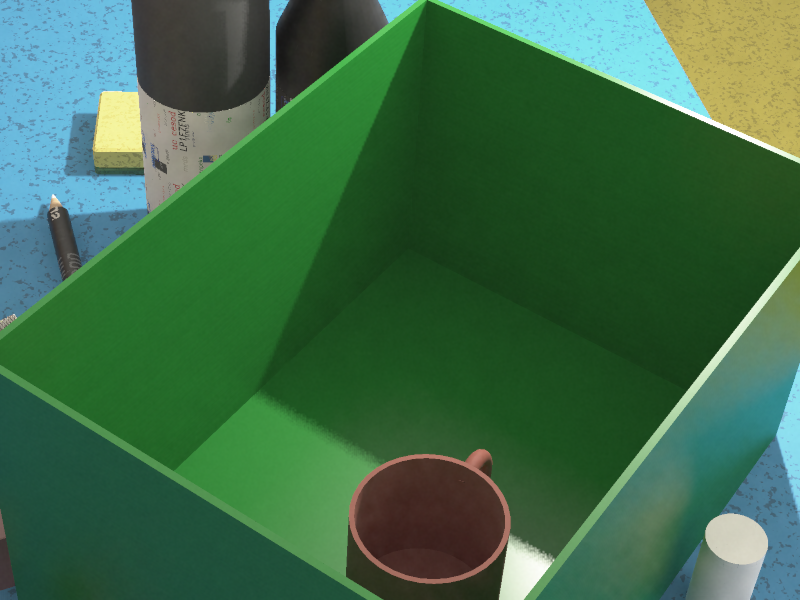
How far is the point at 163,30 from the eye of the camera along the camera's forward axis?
39.87 inches

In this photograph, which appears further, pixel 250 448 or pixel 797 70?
pixel 797 70

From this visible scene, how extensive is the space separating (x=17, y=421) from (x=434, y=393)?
0.351 meters

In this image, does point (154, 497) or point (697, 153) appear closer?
point (154, 497)

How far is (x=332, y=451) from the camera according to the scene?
105.4 cm

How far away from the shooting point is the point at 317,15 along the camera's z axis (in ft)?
3.391

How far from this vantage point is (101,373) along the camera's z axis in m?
0.909

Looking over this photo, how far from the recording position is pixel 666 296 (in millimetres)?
1068

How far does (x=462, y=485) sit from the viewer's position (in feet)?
3.106

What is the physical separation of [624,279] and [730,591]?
23.1 centimetres

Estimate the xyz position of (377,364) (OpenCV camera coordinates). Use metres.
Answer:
(-0.015, 0.044, 1.111)

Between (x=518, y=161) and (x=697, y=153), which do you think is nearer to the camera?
(x=697, y=153)

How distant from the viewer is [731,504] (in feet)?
3.425

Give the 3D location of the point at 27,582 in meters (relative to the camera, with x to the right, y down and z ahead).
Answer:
(-0.212, 0.160, 0.927)

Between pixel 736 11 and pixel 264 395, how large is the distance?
2219 mm

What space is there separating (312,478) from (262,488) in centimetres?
3.3

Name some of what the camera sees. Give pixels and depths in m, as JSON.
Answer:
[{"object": "marker", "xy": [63, 239], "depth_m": 1.164}, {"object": "cylinder", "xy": [728, 559], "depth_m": 0.931}]

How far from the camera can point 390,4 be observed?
1419 millimetres
